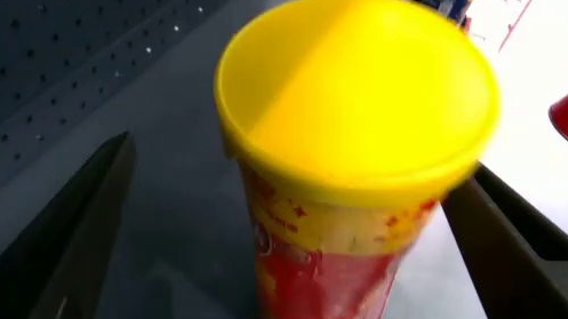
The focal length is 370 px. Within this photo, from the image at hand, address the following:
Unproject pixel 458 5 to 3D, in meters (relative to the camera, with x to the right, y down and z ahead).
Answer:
(0.190, -0.169, 0.425)

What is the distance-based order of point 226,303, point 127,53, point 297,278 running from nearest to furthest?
point 297,278, point 226,303, point 127,53

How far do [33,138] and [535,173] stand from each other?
45.3 centimetres

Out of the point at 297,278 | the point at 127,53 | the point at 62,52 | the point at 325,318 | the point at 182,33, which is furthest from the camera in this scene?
the point at 182,33

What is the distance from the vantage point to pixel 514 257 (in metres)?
0.088

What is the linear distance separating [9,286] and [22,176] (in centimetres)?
29.8

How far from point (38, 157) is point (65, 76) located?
0.254 feet

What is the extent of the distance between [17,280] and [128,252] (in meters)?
0.223

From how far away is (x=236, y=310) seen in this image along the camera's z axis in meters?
0.255

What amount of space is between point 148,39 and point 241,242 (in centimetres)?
25.4

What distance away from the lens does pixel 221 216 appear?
300mm

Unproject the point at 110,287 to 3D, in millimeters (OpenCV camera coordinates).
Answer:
(-125, 92, 256)

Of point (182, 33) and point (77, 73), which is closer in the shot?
point (77, 73)

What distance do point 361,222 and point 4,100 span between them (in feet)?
0.984

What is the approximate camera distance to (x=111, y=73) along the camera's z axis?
366mm

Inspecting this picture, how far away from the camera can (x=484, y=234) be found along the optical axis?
0.099 m

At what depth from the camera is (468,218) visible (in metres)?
0.106

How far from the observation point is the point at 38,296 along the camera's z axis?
0.064 meters

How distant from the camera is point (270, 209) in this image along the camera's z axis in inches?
4.43

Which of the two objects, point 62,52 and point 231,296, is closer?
point 231,296

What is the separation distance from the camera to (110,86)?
372 mm

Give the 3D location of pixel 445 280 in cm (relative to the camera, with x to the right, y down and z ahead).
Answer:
(12.5, 9.5, 30.2)

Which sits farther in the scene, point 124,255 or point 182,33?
point 182,33
